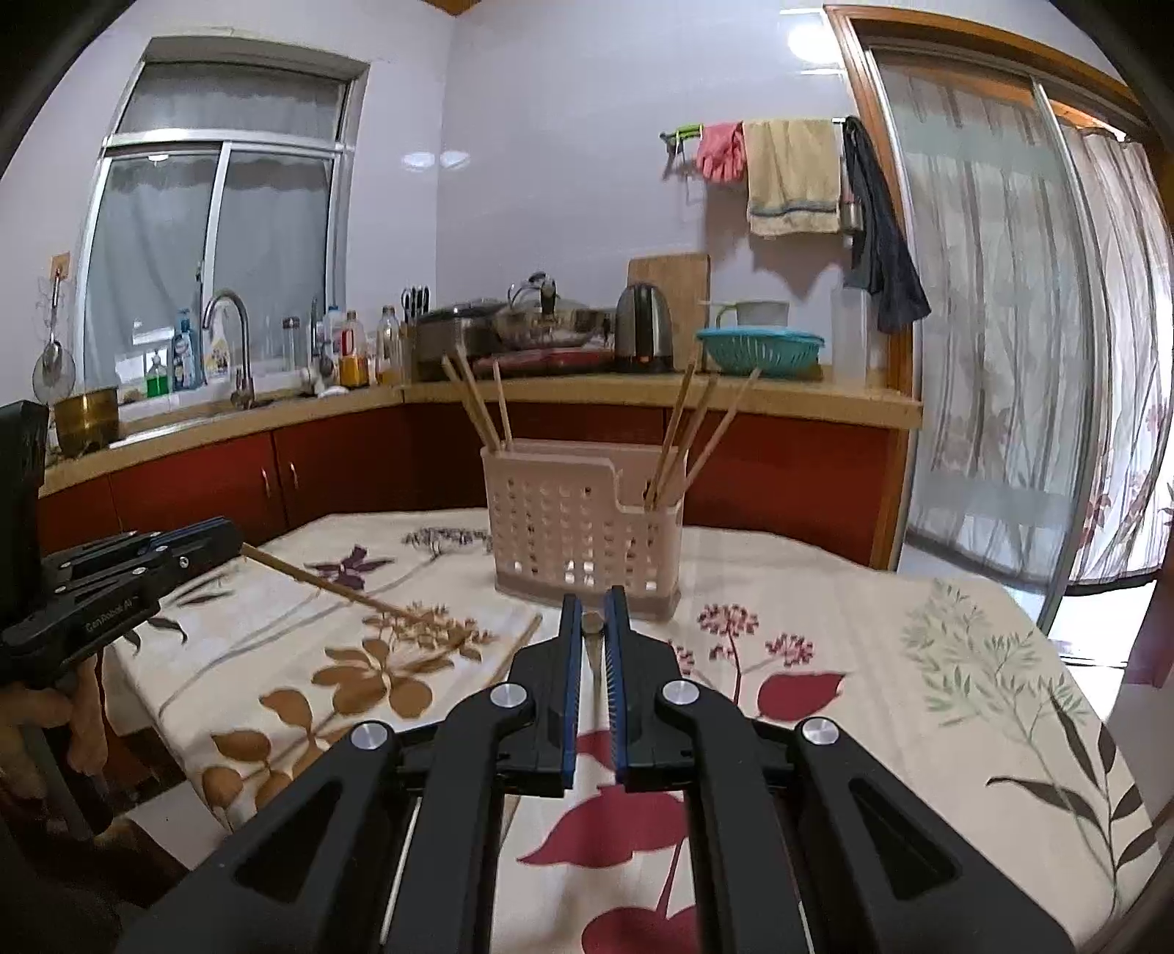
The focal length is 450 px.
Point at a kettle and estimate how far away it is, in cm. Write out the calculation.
Position in the image: (642, 312)
Opposite edges: (615, 327), (671, 327)
Size in pixels = 671 − 615 = 56 px
Real size ≈ 13.5 cm
Depth = focal length × real size / size in pixels = 450 × 13.5 / 56 = 108.5 cm
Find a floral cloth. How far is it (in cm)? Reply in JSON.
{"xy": [939, 677], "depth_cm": 26.2}
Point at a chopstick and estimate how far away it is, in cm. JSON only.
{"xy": [698, 468], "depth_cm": 38.1}
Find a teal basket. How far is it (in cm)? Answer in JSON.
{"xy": [784, 352], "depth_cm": 86.8}
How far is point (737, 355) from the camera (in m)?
0.933
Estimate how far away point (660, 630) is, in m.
0.383
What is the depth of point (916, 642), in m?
0.314
